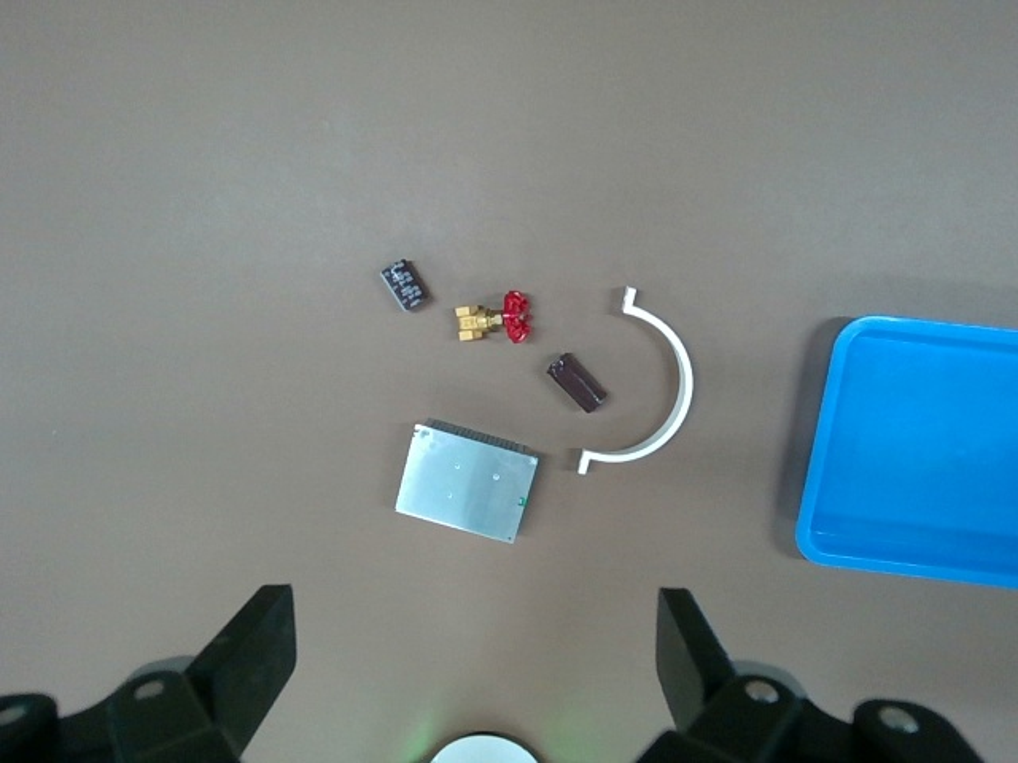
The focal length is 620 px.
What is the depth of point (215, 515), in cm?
70.0
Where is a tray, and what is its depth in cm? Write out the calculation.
Position in the image: (910, 493)
Edges: (905, 575), (933, 324)
Size in pixels = sqrt((933 - 905)^2 + (575 - 324)^2) = 253 px
Actual size ≈ 26.4 cm
Distance = focal length * actual size / size in pixels = 620 * 26.4 / 253 = 64.7 cm
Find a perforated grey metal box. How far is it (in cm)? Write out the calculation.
Position in the image: (468, 477)
Edges: (406, 462), (527, 496)
Size in pixels = sqrt((527 - 406)^2 + (496 - 462)^2) = 126 px
Actual size ≈ 13.0 cm
Distance = focal length * actual size / size in pixels = 620 * 13.0 / 126 = 64.0 cm
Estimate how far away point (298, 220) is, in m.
0.64
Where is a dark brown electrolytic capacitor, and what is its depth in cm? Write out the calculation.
Position in the image: (567, 372)
Edges: (555, 360), (600, 405)
Size in pixels = sqrt((600 - 555)^2 + (405 - 360)^2) = 64 px
Actual size ≈ 6.5 cm
Distance = focal length * actual size / size in pixels = 620 * 6.5 / 64 = 63.0 cm
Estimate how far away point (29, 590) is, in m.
0.73
